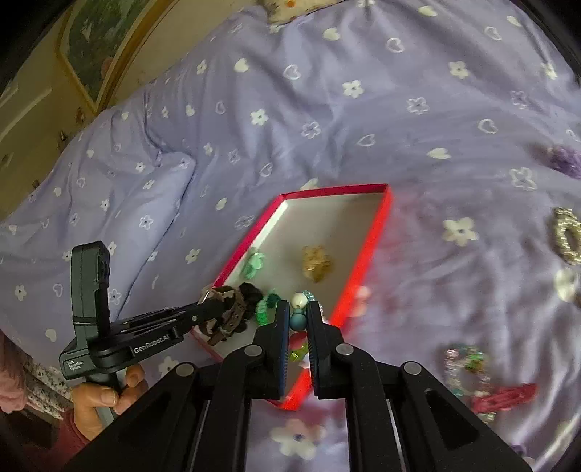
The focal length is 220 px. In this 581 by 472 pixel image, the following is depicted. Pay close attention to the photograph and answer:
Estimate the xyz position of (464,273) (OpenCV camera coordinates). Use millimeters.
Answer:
(163, 24, 170)

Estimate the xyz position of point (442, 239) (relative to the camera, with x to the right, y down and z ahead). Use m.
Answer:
(0.160, -0.010, 0.205)

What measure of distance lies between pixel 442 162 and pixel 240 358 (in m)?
0.343

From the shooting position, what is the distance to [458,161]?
24.3 cm

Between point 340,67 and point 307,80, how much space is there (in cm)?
7.9

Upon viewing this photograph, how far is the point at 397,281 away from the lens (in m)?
0.209

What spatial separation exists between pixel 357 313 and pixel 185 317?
0.528 feet

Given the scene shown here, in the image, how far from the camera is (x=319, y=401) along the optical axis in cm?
16.4

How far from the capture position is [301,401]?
167mm

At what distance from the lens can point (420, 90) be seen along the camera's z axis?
0.314 meters

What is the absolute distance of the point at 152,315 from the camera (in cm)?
20.3

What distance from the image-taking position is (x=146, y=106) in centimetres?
61.8

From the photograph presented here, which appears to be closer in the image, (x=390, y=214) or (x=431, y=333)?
(x=431, y=333)

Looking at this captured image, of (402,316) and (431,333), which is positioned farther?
(402,316)

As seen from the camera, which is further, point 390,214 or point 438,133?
point 438,133

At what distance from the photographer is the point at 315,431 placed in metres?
0.137

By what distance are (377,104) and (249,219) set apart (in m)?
0.360

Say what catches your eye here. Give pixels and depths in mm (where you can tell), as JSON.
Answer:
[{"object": "pink hair clip", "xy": [505, 398]}, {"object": "pillow", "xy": [109, 189], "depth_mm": 594}, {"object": "purple scrunchie", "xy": [565, 158]}, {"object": "sparkly bead bracelet", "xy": [465, 363]}, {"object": "colourful bead bracelet", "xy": [299, 320]}]
